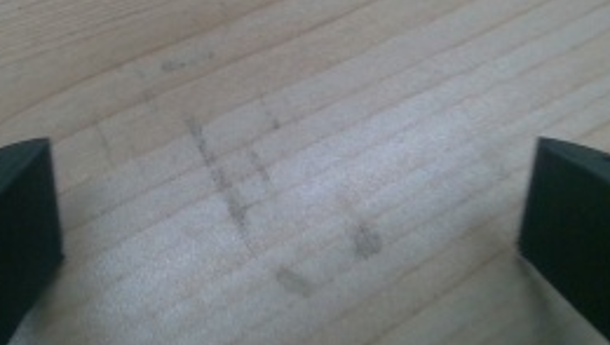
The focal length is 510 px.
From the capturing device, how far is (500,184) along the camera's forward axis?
119 mm

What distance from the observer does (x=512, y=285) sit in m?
0.11

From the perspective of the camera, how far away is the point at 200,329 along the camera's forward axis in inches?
3.92

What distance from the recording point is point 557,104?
0.420 feet

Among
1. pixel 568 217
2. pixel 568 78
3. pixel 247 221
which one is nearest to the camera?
pixel 568 217

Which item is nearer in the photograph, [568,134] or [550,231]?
[550,231]

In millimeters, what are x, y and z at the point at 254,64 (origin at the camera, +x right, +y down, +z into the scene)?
(-12, -26, 121)

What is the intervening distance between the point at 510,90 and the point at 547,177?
0.144 feet

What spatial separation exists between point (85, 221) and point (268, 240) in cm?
3.9

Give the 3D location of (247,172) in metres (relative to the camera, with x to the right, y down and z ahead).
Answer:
(-0.013, 0.000, 0.112)

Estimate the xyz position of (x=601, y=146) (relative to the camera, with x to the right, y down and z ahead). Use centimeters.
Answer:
(6.7, -0.6, 12.5)

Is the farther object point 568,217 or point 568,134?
point 568,134

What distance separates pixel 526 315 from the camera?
4.33 inches

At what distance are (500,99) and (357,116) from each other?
0.04m

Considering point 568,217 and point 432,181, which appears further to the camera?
point 432,181

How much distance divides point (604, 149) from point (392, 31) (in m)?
0.06

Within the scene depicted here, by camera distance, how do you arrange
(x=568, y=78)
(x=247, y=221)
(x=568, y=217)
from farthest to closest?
1. (x=568, y=78)
2. (x=247, y=221)
3. (x=568, y=217)

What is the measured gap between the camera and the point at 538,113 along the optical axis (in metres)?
0.13

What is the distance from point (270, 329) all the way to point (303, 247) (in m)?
0.02

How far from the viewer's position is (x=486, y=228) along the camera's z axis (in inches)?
4.52

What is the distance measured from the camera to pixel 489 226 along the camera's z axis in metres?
0.12

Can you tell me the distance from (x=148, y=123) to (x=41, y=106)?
0.03 metres

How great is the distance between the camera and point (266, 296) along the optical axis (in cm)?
10.4
